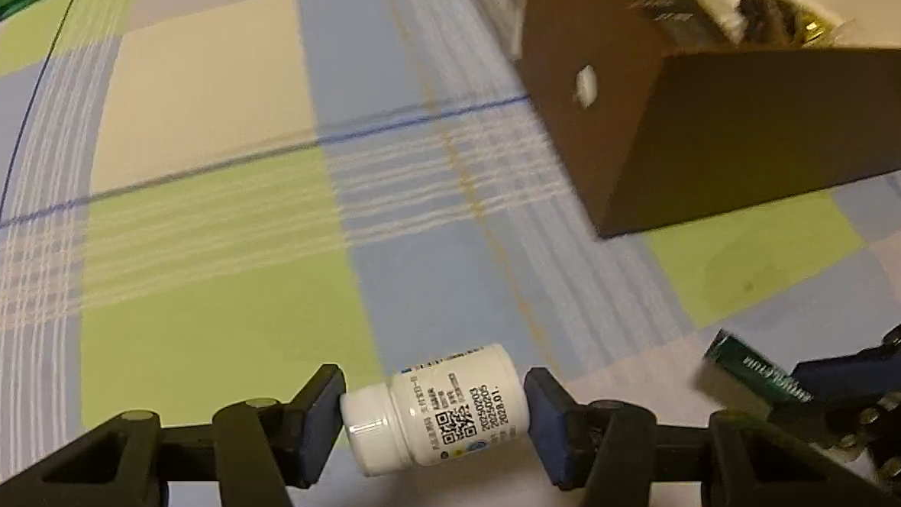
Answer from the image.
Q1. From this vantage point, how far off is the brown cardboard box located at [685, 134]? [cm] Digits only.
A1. 22.1

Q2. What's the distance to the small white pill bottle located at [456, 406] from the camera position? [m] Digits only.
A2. 0.134

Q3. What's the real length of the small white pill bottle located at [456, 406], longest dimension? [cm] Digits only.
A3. 4.5

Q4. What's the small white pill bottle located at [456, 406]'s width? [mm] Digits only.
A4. 25

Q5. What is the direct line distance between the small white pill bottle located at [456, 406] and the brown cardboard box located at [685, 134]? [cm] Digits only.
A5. 15.7

